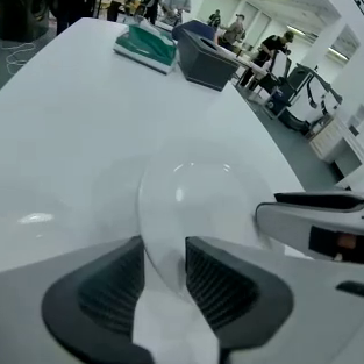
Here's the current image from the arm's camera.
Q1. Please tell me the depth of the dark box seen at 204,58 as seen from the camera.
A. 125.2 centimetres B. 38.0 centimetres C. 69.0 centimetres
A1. B

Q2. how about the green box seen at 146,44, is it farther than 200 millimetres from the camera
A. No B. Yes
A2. B

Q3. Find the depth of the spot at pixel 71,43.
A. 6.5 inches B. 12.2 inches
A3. B

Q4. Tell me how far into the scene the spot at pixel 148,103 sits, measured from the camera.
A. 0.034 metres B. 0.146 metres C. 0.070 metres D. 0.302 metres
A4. D

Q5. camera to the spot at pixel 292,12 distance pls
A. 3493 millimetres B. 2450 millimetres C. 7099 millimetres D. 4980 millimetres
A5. A

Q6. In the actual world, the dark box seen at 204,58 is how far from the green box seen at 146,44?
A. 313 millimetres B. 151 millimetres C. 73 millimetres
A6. B

